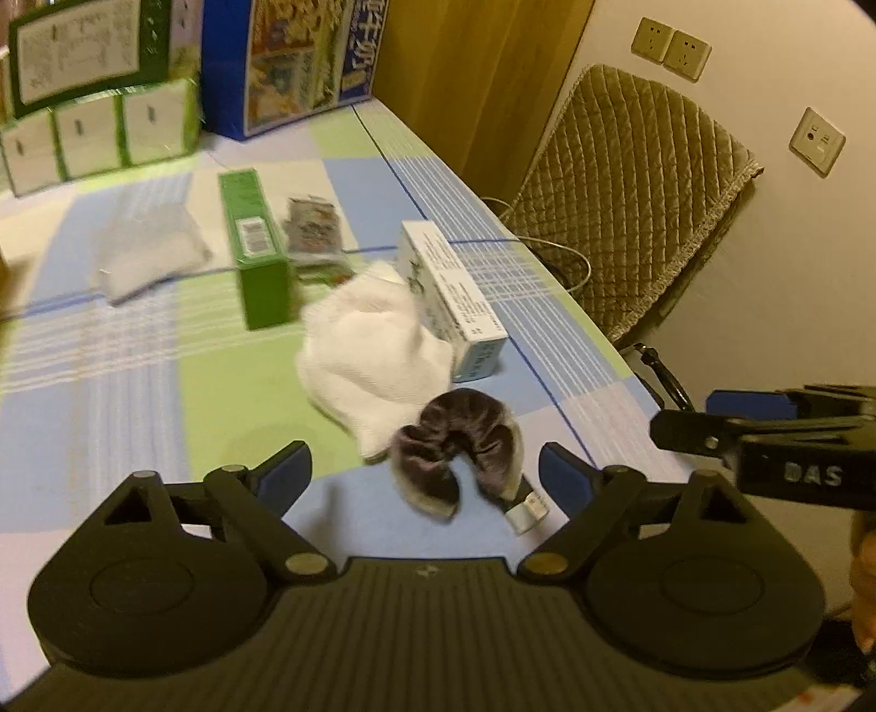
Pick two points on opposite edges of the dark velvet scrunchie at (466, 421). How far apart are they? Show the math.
Actual size ≈ 6.1 cm
Edge pixels: (392, 469), (520, 435)
Size in the image = √((520 - 392)² + (469 - 435)²) = 132 px
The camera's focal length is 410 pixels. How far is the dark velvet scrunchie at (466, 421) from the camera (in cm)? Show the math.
Depth = focal length · actual size / size in the image = 410 · 6.1 / 132 = 18.9 cm
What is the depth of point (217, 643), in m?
0.04
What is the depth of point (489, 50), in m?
0.65
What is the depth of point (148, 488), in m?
0.07
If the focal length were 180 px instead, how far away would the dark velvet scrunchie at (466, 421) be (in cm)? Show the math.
Depth = focal length · actual size / size in the image = 180 · 6.1 / 132 = 8.3 cm
